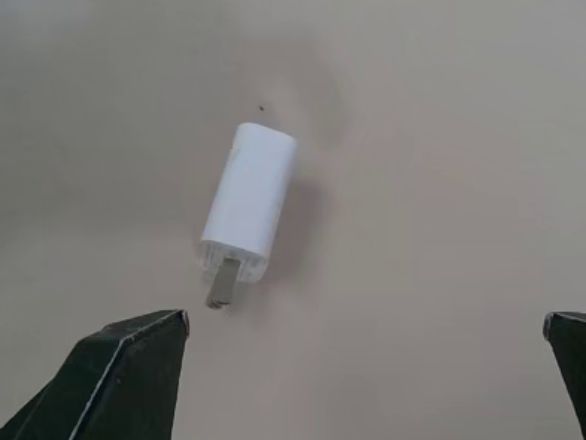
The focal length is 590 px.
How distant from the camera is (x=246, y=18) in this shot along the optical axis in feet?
0.809

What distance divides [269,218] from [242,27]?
0.091 meters

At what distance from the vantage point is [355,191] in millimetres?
231

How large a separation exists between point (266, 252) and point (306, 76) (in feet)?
0.281

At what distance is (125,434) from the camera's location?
7.1cm

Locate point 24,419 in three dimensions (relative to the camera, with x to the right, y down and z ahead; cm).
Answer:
(-2.9, 2.2, 6.4)

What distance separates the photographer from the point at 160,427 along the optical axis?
0.086 m

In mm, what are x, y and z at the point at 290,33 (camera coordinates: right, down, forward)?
(-1, -77, 250)

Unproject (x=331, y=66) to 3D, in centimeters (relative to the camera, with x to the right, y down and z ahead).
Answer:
(1.6, -6.3, 24.9)

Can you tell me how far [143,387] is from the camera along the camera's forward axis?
79 mm

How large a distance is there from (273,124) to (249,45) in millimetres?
36

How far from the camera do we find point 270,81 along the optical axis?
239 mm

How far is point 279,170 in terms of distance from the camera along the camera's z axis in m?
0.205

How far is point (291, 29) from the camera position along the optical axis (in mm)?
250

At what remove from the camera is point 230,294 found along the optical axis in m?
0.197

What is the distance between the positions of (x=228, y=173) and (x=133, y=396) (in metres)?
0.133
